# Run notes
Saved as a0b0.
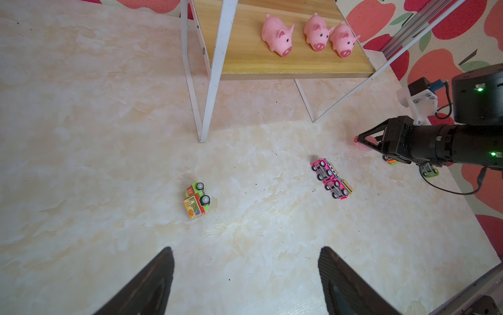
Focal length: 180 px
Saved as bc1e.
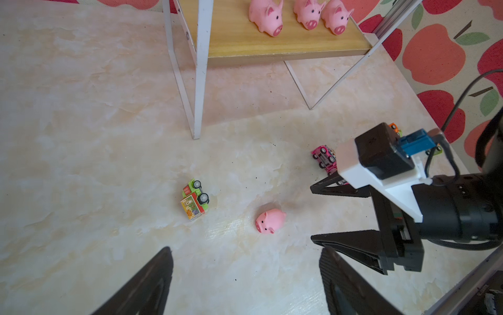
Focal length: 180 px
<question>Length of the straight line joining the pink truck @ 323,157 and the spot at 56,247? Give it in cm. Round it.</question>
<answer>43 cm</answer>
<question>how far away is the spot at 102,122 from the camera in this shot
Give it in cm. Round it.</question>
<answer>29 cm</answer>
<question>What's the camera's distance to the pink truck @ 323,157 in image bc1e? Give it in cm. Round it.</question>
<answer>36 cm</answer>
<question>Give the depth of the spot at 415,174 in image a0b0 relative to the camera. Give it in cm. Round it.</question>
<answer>49 cm</answer>
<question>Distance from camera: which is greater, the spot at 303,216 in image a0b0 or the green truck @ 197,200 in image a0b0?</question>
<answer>the spot at 303,216 in image a0b0</answer>
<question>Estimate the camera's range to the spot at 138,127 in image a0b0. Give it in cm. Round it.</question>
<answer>31 cm</answer>
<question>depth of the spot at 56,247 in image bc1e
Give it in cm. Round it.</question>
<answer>22 cm</answer>
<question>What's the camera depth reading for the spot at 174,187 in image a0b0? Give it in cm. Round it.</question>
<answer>29 cm</answer>
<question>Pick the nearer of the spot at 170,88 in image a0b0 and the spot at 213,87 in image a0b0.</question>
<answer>the spot at 213,87 in image a0b0</answer>
